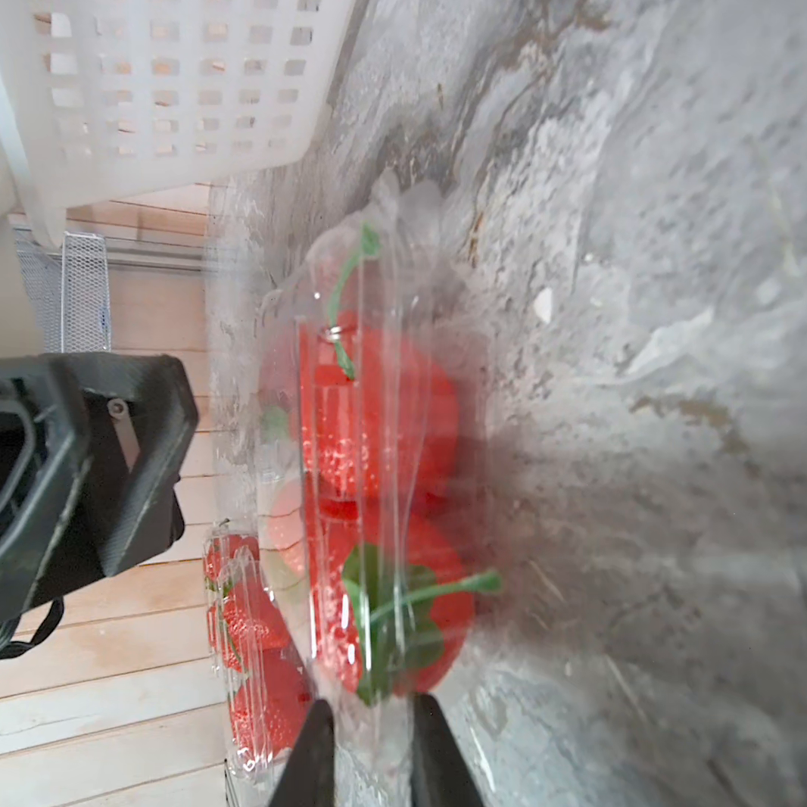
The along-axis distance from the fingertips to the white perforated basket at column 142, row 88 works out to 12.3 cm.
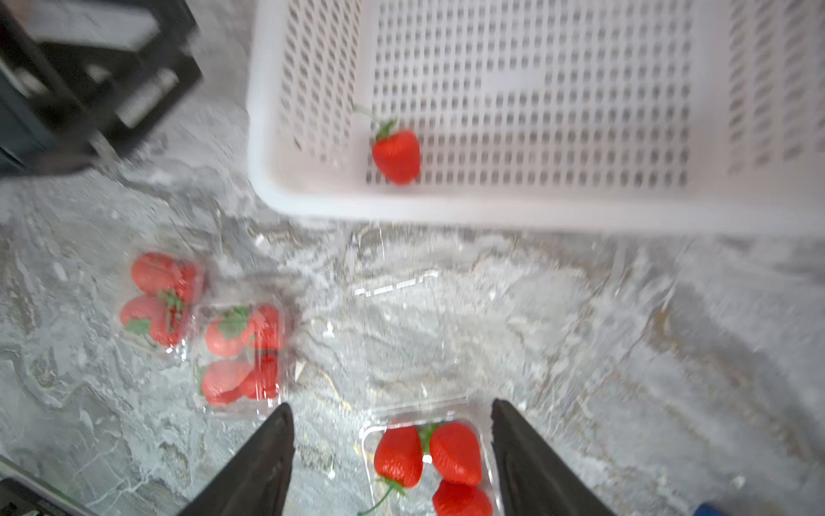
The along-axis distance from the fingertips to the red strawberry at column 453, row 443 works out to 7.8 cm.
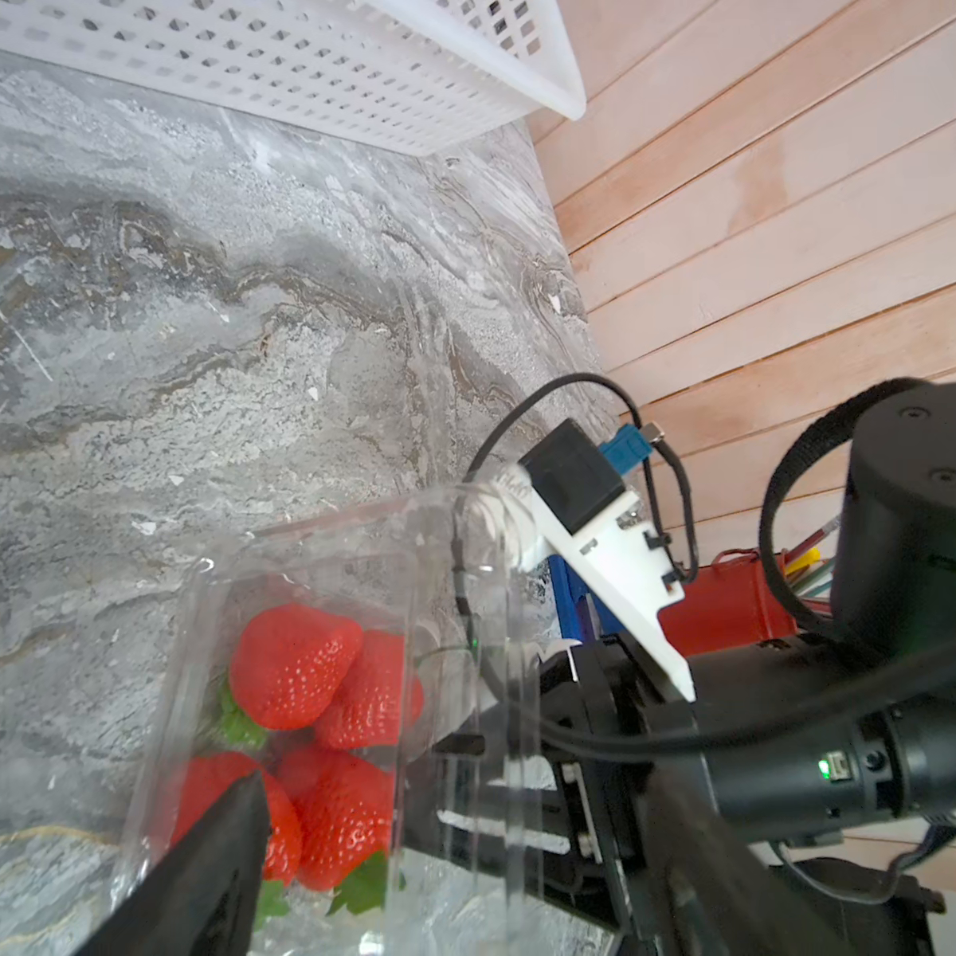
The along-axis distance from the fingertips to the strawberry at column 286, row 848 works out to 3.3 cm.
